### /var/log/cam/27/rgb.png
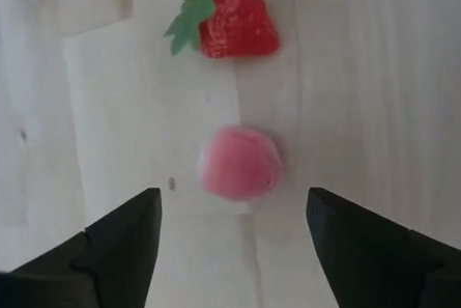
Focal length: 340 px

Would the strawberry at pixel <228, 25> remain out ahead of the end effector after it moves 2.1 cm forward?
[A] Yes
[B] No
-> A
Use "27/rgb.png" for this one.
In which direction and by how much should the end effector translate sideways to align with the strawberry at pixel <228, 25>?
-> left 0.2 cm
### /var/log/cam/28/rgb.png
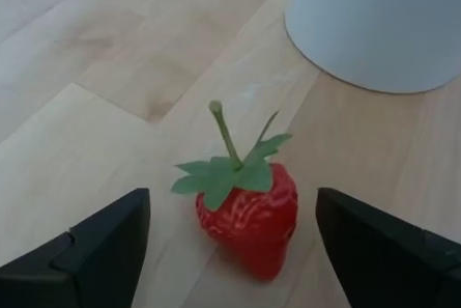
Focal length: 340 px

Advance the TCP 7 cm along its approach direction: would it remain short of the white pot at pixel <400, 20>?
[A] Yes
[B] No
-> B
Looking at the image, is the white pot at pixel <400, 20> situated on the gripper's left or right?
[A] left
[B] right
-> B
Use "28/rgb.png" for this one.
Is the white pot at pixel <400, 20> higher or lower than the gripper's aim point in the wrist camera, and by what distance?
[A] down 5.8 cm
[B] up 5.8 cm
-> B
